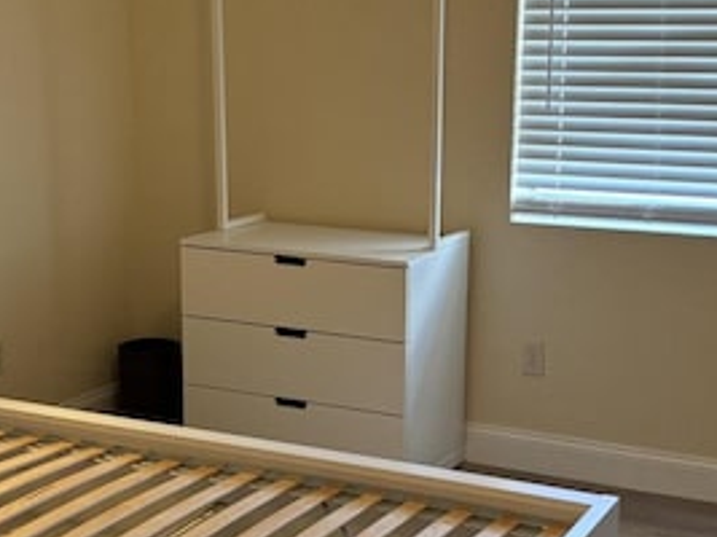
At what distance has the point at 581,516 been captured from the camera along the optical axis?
2.47 m

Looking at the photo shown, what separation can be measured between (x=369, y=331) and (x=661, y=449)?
955 millimetres

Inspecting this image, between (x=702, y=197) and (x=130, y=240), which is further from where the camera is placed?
(x=130, y=240)

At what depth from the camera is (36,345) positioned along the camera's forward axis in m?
3.86

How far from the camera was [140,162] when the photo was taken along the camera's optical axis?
424 centimetres

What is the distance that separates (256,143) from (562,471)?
1453 mm

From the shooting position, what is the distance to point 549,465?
3683 millimetres

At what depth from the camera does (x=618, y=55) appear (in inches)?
138

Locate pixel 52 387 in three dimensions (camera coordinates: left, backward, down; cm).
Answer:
(99, -394, 39)

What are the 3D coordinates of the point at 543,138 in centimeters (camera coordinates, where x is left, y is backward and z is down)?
(-56, -363, -39)

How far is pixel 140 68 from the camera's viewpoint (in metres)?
4.18

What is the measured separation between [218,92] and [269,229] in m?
0.46

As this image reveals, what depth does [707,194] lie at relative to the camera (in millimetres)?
3440

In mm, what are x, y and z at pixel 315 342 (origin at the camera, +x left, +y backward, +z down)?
(121, -3453, 211)

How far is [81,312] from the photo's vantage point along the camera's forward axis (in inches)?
160

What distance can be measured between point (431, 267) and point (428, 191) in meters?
0.39

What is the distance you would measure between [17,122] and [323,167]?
95 cm

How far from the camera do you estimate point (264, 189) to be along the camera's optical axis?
4.04m

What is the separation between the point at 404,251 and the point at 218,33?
0.88 m
